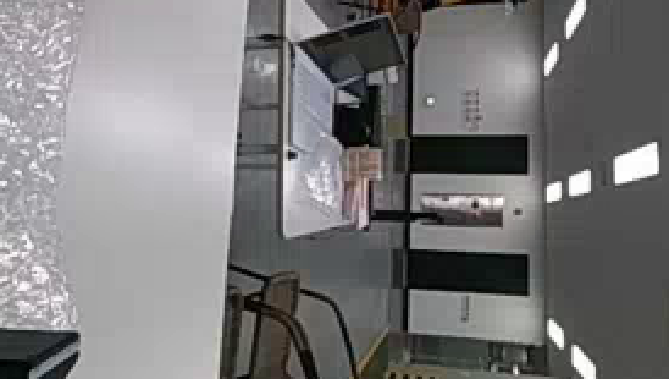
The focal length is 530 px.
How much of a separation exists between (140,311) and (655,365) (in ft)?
17.24

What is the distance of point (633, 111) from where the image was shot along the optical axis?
516.5 centimetres

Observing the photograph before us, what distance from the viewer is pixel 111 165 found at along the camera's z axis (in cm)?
44.1

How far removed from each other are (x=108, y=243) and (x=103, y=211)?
0.03 meters

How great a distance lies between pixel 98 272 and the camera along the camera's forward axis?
16.92 inches

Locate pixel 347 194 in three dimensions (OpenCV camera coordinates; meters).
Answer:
(0.045, 0.014, 1.803)

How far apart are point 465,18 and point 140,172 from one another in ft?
32.89

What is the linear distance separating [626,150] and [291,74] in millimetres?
5187

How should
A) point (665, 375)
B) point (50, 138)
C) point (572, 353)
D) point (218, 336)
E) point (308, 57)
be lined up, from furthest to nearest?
1. point (572, 353)
2. point (665, 375)
3. point (308, 57)
4. point (218, 336)
5. point (50, 138)

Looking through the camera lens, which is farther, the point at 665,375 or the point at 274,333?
the point at 665,375

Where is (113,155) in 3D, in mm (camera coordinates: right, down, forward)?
(-186, -29, 443)

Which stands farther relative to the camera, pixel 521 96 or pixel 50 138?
pixel 521 96

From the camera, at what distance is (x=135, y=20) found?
1.529 ft

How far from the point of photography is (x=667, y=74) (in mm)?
4341

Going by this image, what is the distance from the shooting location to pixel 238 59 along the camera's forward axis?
678 millimetres

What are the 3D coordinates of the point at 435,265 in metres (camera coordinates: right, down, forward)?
(1.925, 1.425, 10.263)

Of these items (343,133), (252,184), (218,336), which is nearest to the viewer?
(218,336)

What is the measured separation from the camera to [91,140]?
41.8 cm

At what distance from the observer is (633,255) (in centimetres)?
519.7

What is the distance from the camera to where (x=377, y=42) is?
1302mm

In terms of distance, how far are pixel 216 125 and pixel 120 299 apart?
9.46 inches

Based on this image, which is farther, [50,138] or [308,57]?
[308,57]

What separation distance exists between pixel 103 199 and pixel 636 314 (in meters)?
5.74
